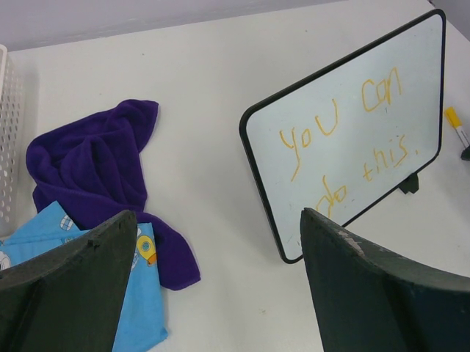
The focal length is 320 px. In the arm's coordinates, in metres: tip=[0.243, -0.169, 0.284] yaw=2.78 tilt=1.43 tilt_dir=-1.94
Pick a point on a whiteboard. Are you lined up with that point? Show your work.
Whiteboard: pixel (343, 133)
Going straight down, the gripper lands at: (209, 309)
Offset right in the picture ≈ 0.146 m
Offset up in the picture ≈ 0.163 m
Picture right, in the arm's axes = (cos(yaw), sin(yaw)) = (cos(2.78), sin(2.78)) = (-0.935, 0.354)
Picture up, in the arm's axes = (-sin(yaw), cos(yaw)) = (-0.354, -0.935)
Move = offset right * picture right + offset up * picture up = 0.146 * (-0.935, 0.354) + 0.163 * (-0.354, -0.935) = (-0.194, -0.101) m
New position = tip + move = (0.243, -0.169) + (-0.194, -0.101) = (0.049, -0.270) m
Distance to move = sqrt((-0.194)^2 + (-0.101)^2) = 0.219 m
Lined up (within 0.02 m)? 0.219 >= 0.02, so no
